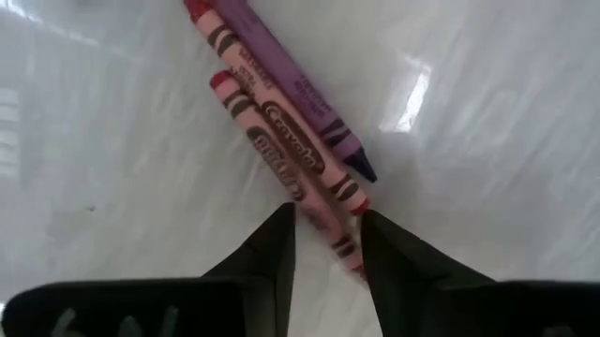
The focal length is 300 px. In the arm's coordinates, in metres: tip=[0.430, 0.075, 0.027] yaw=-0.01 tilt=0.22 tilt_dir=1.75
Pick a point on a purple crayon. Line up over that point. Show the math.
Purple crayon: at (292, 83)
Spot straight below the gripper: (330, 221)
Error right in the picture ≈ -0.013 m
Error up in the picture ≈ 0.048 m
Picture right, in the arm's axes = (cos(yaw), sin(yaw)) = (cos(-0.01), sin(-0.01)) = (1.000, -0.010)
Picture up, in the arm's axes = (-sin(yaw), cos(yaw)) = (0.010, 1.000)
Move = error right × picture right + error up × picture up = -0.013 × (1.000, -0.010) + 0.048 × (0.010, 1.000) = (-0.013, 0.048) m
Target = tip + move = (0.430, 0.075) + (-0.013, 0.048) = (0.417, 0.123) m
Length of the move = √((-0.013)² + 0.048²) = 0.050 m
Lined up before the move (within 0.02 m)? 0.050 ≥ 0.02, so no
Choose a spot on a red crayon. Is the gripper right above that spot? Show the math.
Red crayon: at (281, 159)
Spot straight below the gripper: (330, 221)
Error right in the picture ≈ -0.016 m
Error up in the picture ≈ 0.023 m
Picture right, in the arm's axes = (cos(yaw), sin(yaw)) = (cos(-0.01), sin(-0.01)) = (1.000, -0.010)
Picture up, in the arm's axes = (-sin(yaw), cos(yaw)) = (0.010, 1.000)
Move = error right × picture right + error up × picture up = -0.016 × (1.000, -0.010) + 0.023 × (0.010, 1.000) = (-0.016, 0.023) m
Target = tip + move = (0.430, 0.075) + (-0.016, 0.023) = (0.414, 0.098) m
Length of the move = √((-0.016)² + 0.023²) = 0.028 m
Lined up (within 0.02 m)? 0.028 ≥ 0.02, so no
